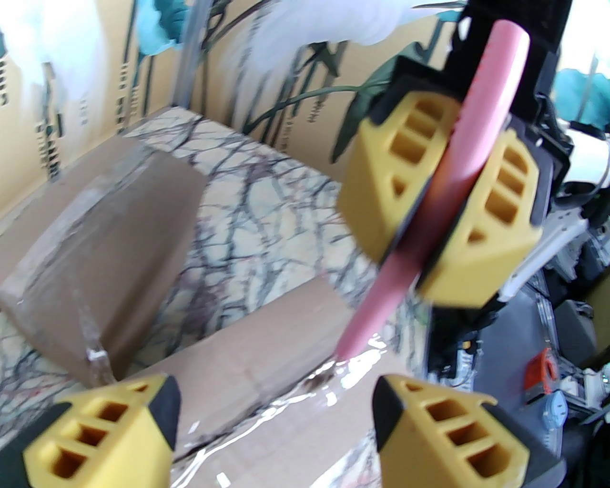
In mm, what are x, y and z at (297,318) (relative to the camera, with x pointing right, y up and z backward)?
(16, -67, -247)

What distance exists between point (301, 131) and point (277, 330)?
1.938ft

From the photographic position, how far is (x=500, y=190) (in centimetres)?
7.1

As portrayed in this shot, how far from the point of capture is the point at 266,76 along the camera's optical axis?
0.674 metres

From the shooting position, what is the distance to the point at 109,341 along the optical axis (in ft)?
0.703

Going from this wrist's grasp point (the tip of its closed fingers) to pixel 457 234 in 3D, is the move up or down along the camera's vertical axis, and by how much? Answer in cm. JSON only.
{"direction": "up", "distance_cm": 4.6}

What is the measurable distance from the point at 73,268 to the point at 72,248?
18mm

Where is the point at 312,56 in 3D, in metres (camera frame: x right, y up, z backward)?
(0.077, 0.384, -0.608)

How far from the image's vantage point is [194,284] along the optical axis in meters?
0.428

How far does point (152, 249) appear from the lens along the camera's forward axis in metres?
0.254

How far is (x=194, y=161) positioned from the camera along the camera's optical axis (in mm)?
606

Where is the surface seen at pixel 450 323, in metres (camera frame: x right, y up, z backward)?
(0.301, -0.155, -0.474)

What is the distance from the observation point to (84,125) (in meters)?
0.500

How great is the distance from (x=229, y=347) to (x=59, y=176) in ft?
1.635

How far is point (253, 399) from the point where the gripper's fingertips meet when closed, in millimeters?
121

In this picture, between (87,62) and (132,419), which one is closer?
(132,419)

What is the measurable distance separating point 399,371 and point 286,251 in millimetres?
311

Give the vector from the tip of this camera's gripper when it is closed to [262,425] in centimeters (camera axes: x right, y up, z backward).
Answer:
(-0.5, -7.9, -8.9)

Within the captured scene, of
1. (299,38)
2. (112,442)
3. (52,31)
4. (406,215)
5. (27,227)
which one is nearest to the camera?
(112,442)

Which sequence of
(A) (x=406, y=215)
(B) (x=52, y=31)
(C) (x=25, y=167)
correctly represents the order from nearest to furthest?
(A) (x=406, y=215), (B) (x=52, y=31), (C) (x=25, y=167)

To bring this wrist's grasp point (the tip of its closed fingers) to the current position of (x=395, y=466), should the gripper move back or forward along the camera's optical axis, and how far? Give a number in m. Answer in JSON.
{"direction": "back", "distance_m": 0.026}

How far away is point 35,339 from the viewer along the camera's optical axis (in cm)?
21.7

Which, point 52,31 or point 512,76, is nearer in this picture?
point 512,76

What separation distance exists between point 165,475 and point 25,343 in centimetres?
35.6

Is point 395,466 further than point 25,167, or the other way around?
point 25,167

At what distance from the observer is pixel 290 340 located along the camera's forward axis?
23.2 cm

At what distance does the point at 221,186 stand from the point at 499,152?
53.6cm
